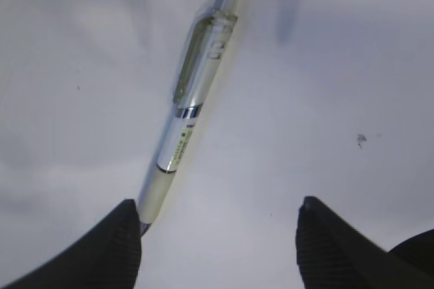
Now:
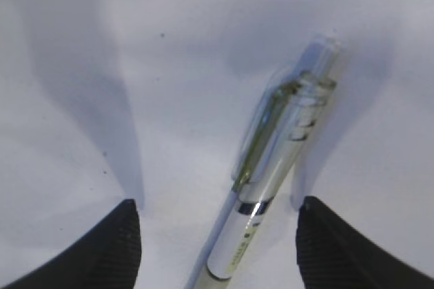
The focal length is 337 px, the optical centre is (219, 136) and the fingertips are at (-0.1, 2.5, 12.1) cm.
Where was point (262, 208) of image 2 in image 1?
[194, 112]
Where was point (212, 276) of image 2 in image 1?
[160, 170]
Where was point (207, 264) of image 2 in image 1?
[157, 162]
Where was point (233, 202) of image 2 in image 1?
[174, 111]
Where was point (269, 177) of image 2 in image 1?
[197, 87]
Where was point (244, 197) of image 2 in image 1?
[181, 105]
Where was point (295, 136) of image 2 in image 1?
[212, 55]
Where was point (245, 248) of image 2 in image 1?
[183, 145]
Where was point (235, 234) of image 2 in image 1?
[175, 135]
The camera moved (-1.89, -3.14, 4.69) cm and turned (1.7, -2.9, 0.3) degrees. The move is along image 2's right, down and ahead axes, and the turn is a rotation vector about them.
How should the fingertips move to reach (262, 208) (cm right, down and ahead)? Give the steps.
Match in image 1: (194, 112)
Lens distortion: small
Corrected for the turn = (194, 112) rotated by (-1.7, 2.9, -0.3) degrees = (211, 122)
Disparity in y = 122 − 208 = -86 px
Pixels from centre = 122 − 136 = -14 px
Depth = (focal length × move down − pixels from centre × move ahead) / disparity = (337 × (-3.14) − (-14) × 4.69) / (-86) = (-1058.18 − (-65.66)) / (-86) = -992.52 / (-86) = 11.5 cm
Right of the camera = (x − centre x) × depth / focal length = (262 − 219) × 11.5 / 337 = 1.5 cm
Down from the camera = (y − centre y) × depth / focal length = (208 − 136) × 11.5 / 337 = 2.5 cm
From the fingertips = (right, down, depth) − fingertips = (1.5, 2.5, 11.5) − (-0.1, 2.5, 12.1) = (1.6, 0.0, -0.6) cm
Between the fingers? yes
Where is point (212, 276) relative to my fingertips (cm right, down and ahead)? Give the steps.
Match in image 1: (160, 170)
Lens distortion: small
Corrected for the turn = (160, 170) rotated by (-1.7, 2.9, -0.3) degrees = (177, 180)
Disparity in y = 180 − 276 = -96 px
Pixels from centre = 180 − 136 = 44 px
Depth = (focal length × move down − pixels from centre × move ahead) / disparity = (337 × (-3.14) − 44 × 4.69) / (-96) = (-1058.18 − 206.36) / (-96) = -1264.54 / (-96) = 13.2 cm
Right of the camera = (x − centre x) × depth / focal length = (212 − 219) × 13.2 / 337 = -0.3 cm
Down from the camera = (y − centre y) × depth / focal length = (276 − 136) × 13.2 / 337 = 5.5 cm
From the fingertips = (right, down, depth) − fingertips = (-0.3, 5.5, 13.2) − (-0.1, 2.5, 12.1) = (-0.2, 3.0, 1.1) cm
Between the fingers? no
